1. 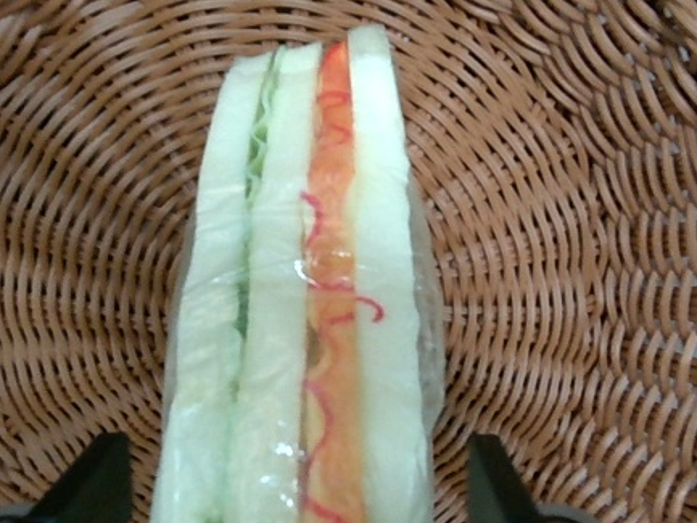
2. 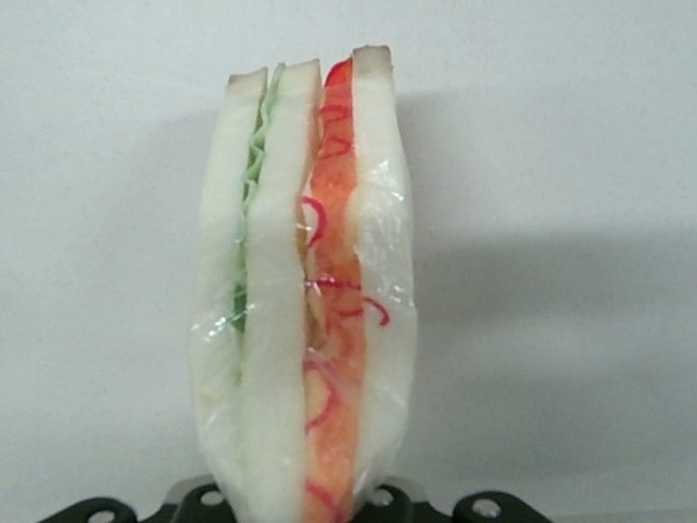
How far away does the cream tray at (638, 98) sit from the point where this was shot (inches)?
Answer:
8.8 in
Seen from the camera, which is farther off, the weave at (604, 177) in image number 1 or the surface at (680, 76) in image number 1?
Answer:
the weave at (604, 177) in image number 1
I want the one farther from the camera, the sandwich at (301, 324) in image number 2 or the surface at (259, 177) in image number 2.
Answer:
the surface at (259, 177) in image number 2
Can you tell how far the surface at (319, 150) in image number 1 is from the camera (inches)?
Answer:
5.4 in
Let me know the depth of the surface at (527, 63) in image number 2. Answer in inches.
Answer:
8.8 in
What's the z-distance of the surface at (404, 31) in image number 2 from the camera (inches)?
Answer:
8.8 in
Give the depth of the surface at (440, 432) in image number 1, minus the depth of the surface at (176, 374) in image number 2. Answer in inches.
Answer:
-1.5 in
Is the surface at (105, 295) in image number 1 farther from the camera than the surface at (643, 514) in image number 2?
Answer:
no
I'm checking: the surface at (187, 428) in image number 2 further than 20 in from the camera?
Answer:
no
